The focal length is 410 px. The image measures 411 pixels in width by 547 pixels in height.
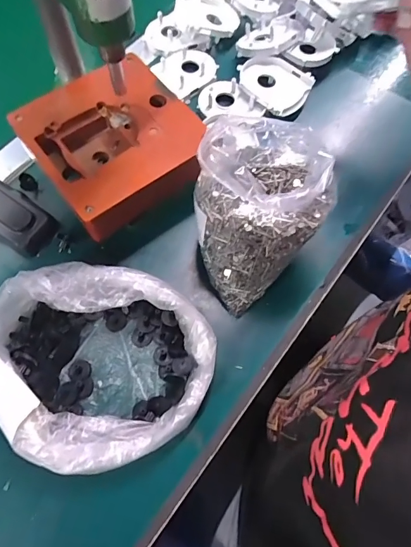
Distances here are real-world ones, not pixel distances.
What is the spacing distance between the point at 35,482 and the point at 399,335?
0.317m

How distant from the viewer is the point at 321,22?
1.597 feet

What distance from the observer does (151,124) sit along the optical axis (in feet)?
1.319

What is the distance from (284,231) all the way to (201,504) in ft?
1.128

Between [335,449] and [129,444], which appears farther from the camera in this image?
[129,444]

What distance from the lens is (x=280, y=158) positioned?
36.1cm

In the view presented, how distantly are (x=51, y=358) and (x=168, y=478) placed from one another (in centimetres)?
15.1

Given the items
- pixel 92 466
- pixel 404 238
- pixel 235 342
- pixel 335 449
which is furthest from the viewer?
pixel 404 238

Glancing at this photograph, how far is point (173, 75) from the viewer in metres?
0.493

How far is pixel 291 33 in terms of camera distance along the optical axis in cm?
50.1

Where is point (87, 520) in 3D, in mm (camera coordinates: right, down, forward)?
(-98, 204, 344)

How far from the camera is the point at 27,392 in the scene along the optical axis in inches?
13.19

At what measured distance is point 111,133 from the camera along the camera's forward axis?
1.441 ft

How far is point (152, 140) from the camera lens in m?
0.397

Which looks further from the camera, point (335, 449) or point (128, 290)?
point (128, 290)

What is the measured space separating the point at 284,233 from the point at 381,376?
137 mm

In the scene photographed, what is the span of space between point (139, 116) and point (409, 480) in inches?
14.58

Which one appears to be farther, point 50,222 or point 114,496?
point 50,222

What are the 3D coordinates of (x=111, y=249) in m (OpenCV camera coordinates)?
(-0.097, -0.025, 0.425)

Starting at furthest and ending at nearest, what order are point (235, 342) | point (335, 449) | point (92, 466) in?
1. point (235, 342)
2. point (92, 466)
3. point (335, 449)

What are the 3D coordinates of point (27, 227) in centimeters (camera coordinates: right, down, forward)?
(-18.2, -4.7, 42.3)

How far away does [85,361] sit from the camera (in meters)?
0.387

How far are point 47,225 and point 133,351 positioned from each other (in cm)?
16.2
